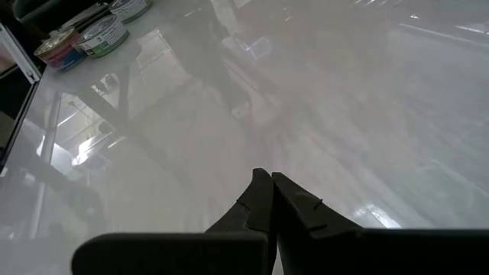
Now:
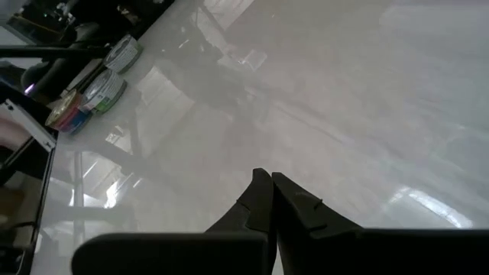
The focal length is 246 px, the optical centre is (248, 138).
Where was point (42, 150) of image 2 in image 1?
[25, 80]
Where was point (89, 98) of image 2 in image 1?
[86, 39]
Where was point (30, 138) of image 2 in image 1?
[14, 66]
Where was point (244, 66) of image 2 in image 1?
[247, 51]
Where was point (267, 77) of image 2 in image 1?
[266, 68]
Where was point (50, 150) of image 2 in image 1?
[33, 82]
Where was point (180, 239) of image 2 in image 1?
on the gripper
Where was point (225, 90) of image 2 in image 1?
[224, 69]
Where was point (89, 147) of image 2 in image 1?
[75, 90]
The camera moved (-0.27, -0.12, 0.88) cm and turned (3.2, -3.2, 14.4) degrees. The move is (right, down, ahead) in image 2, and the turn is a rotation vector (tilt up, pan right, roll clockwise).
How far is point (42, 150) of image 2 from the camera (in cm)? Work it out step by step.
Match in image 1: (25, 80)
Lens distortion: small
With the camera's turn undone = (25, 80) rotated by (-3.2, 3.2, -14.4) degrees = (45, 149)
Parallax in x = 45 - 42 = 3 px, too small to triangulate
Depth by eye ≈ 59.3 cm
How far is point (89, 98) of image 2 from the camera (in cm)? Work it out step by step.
Match in image 1: (86, 39)
Lens distortion: small
With the camera's turn undone = (86, 39) rotated by (-3.2, 3.2, -14.4) degrees = (91, 97)
Parallax in x = 91 - 89 = 2 px, too small to triangulate
Depth by eye ≈ 43.1 cm
